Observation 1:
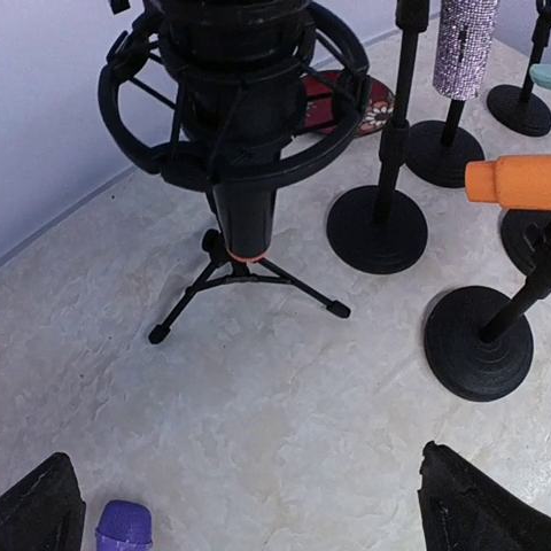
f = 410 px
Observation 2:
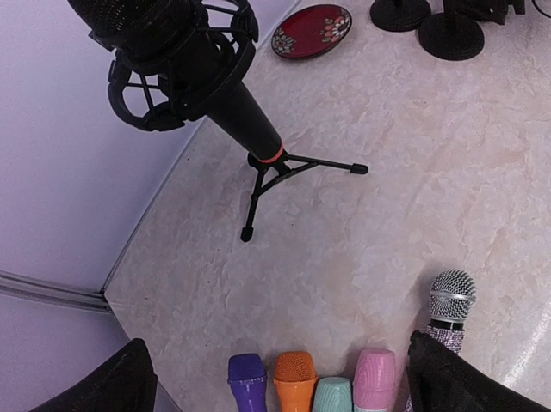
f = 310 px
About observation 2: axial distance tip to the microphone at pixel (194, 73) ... 0.100 m
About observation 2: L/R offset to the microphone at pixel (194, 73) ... Left 0.044 m
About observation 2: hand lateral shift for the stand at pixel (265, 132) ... Left 0.010 m
